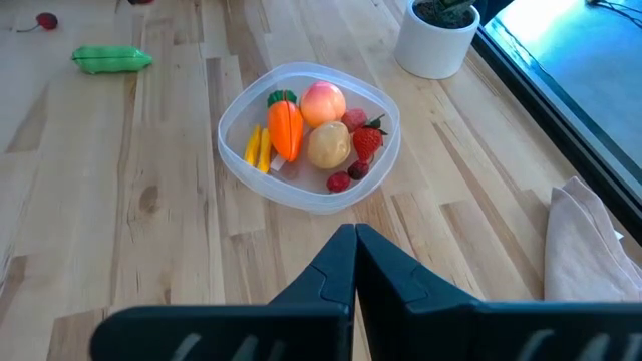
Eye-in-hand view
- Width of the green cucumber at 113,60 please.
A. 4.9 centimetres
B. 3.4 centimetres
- B
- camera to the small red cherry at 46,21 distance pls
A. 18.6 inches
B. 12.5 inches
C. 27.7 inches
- A
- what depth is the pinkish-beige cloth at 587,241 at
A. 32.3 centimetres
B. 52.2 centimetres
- A
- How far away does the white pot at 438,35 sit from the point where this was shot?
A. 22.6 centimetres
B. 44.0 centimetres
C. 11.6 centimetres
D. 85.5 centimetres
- B
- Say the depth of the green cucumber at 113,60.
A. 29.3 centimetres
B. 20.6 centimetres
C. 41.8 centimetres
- C
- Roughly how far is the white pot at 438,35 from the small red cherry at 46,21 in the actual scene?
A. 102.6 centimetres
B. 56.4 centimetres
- B
